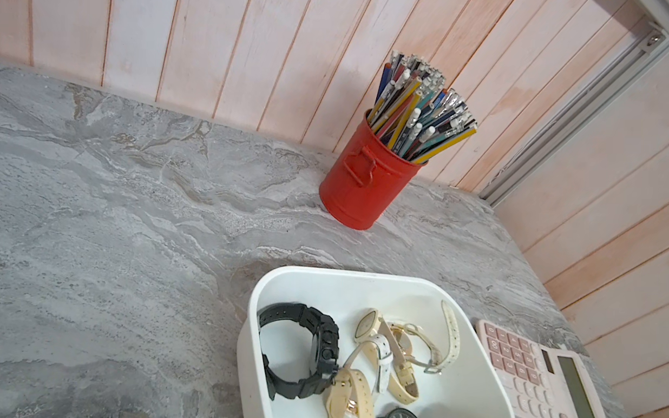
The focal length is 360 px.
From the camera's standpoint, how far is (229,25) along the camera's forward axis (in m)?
0.45

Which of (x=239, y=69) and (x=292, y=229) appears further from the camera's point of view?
(x=239, y=69)

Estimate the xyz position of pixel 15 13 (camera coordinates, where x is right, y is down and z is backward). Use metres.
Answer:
(-0.330, -0.188, -0.365)

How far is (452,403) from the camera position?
1.172ft

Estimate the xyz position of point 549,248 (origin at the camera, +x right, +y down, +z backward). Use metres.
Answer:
(0.411, 0.076, -0.741)

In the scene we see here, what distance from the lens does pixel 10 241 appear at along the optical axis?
0.823 ft

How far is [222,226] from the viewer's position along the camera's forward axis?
0.37 m

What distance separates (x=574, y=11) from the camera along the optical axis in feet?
1.96

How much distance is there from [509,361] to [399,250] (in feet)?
0.60

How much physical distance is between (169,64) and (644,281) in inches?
30.63

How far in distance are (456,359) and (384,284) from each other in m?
0.10

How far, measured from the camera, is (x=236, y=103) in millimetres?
512

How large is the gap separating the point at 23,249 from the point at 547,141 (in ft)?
2.70

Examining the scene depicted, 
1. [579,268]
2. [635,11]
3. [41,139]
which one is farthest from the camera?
[579,268]

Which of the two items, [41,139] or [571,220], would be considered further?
[571,220]

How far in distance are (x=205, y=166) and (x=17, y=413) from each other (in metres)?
0.28

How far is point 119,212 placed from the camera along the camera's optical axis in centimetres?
31.6

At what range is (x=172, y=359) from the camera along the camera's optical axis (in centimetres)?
25.8

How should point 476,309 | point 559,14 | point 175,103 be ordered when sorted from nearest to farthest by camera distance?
1. point 175,103
2. point 476,309
3. point 559,14

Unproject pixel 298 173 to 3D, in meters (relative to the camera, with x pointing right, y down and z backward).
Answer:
(-0.052, -0.042, -0.500)

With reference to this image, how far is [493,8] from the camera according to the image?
21.68 inches

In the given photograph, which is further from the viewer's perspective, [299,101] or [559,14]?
[559,14]

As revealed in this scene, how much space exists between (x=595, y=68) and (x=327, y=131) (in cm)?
48.1
